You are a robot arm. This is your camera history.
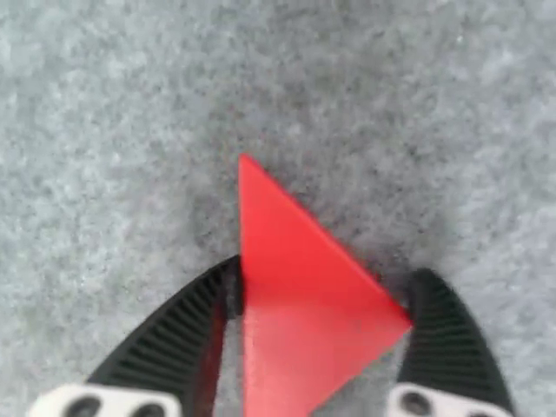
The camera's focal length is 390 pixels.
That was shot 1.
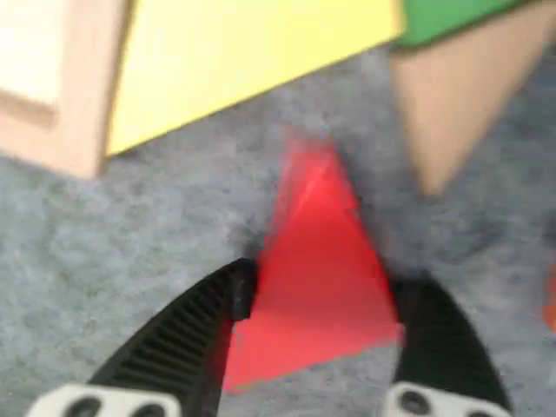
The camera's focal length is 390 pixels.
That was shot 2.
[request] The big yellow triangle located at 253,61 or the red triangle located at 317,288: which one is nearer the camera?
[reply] big yellow triangle
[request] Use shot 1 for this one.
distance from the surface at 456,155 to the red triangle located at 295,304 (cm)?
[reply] 6.0
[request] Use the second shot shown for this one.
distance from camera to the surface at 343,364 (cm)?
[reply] 13.5
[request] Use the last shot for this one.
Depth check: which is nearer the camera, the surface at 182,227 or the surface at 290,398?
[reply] surface at 182,227
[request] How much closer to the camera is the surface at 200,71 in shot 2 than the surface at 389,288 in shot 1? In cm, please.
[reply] 3.6
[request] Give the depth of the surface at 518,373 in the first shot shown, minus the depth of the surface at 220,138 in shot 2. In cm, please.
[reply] 2.6
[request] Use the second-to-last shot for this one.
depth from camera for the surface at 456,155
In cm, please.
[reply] 10.7
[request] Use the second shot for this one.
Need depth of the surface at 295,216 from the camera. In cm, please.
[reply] 9.3
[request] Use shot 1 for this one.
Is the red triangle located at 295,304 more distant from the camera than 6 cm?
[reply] yes
